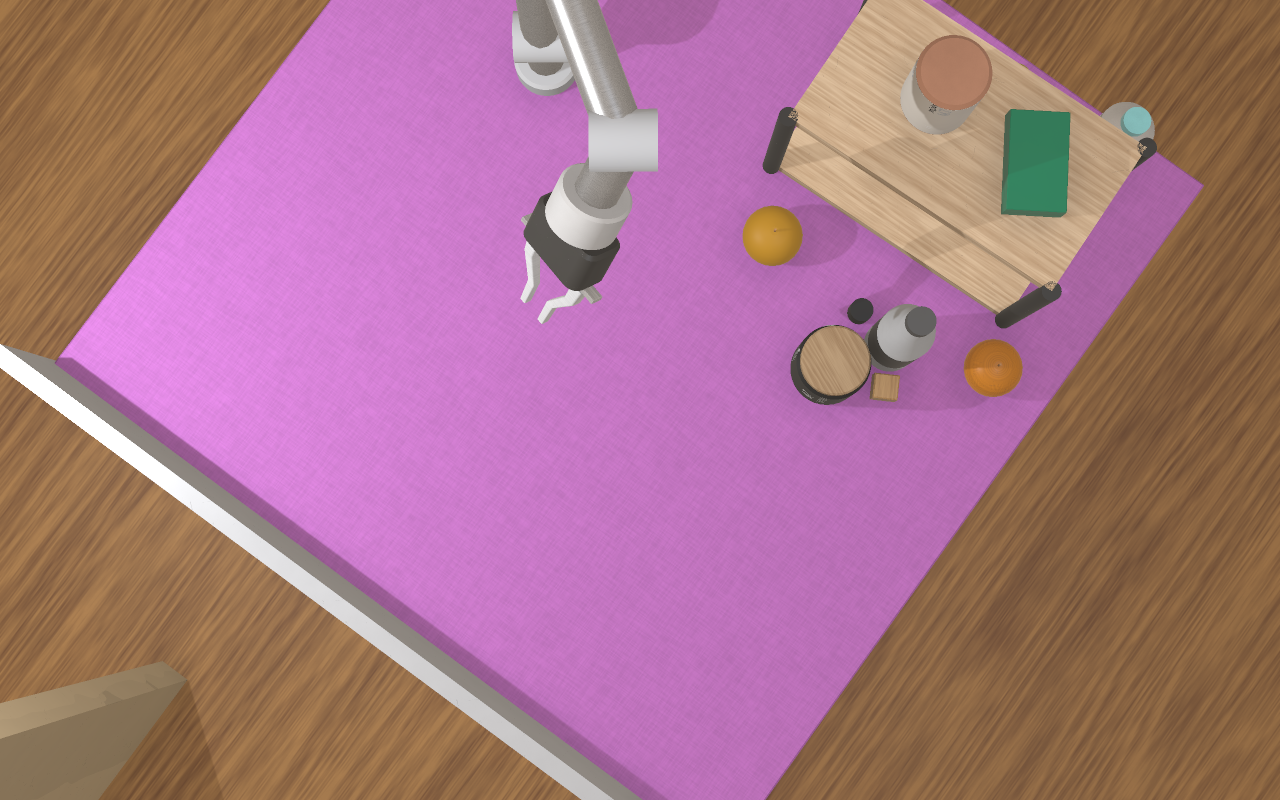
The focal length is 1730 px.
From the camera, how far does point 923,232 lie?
6.507 ft

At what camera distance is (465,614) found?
1966mm

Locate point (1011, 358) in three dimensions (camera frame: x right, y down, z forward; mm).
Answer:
(416, -46, 1932)

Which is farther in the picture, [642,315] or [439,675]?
[642,315]

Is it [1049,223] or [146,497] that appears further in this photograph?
[146,497]

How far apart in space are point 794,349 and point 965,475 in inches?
9.57

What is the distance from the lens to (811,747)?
2555 millimetres

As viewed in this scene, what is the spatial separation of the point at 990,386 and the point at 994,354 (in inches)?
1.42

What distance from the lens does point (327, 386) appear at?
198.7cm

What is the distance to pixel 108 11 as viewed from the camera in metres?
2.644

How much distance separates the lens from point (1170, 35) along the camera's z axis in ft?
8.660

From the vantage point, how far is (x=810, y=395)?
193.4cm

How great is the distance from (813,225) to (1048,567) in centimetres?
83.7

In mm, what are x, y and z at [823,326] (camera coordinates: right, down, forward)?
(203, -81, 1908)

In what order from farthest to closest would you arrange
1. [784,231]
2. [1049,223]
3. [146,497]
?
[146,497] → [784,231] → [1049,223]

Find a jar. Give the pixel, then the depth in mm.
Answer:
(830, 364), 1885 mm

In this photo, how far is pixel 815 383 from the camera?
6.178ft

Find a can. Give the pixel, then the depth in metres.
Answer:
(946, 84), 1.664 metres

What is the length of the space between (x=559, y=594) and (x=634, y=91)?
59.0 centimetres
